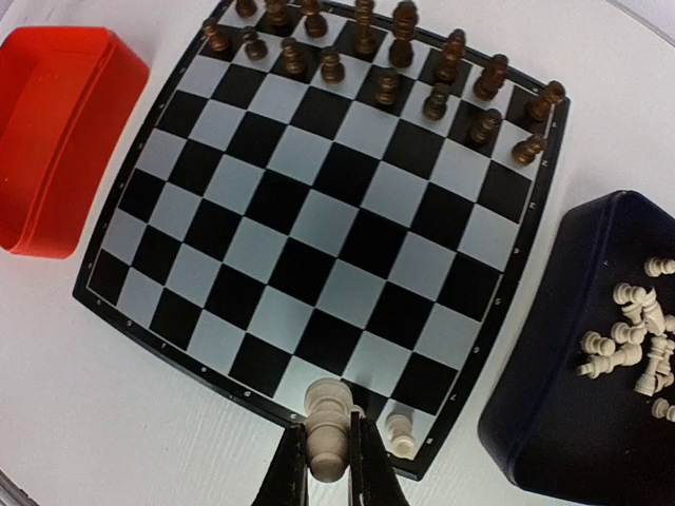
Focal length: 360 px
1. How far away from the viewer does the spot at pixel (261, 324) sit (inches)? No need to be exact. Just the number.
8
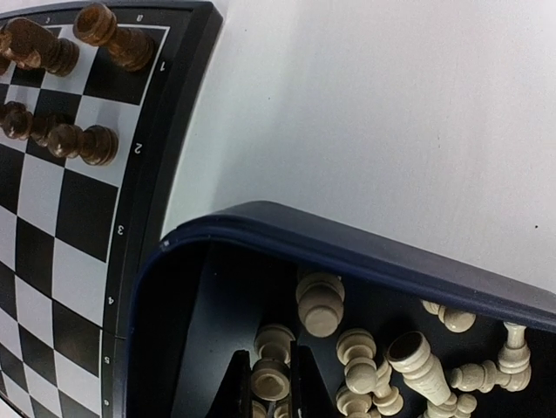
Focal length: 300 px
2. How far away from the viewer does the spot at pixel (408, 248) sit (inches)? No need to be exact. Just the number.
4
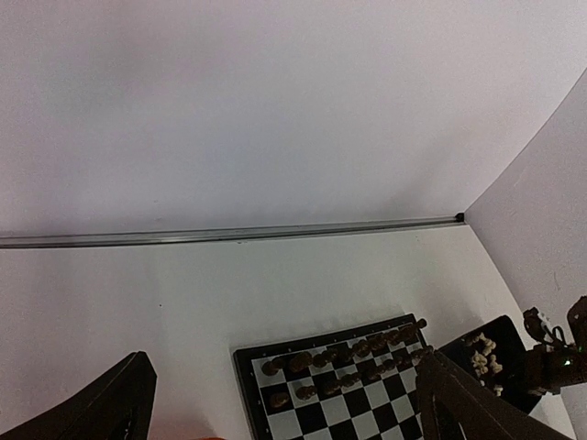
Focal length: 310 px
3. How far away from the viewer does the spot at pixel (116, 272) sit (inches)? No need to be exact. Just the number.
13
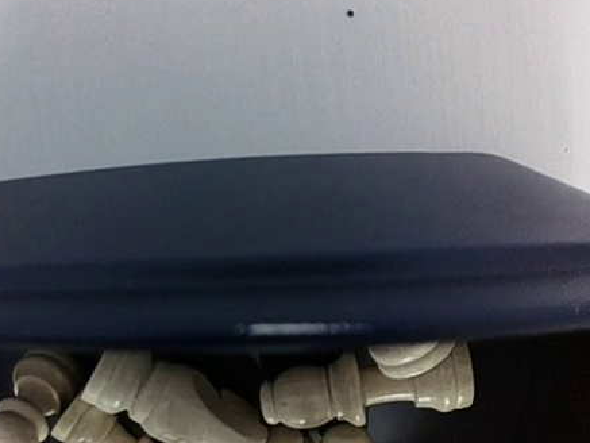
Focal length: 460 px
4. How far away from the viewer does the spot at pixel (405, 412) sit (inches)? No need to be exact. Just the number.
4
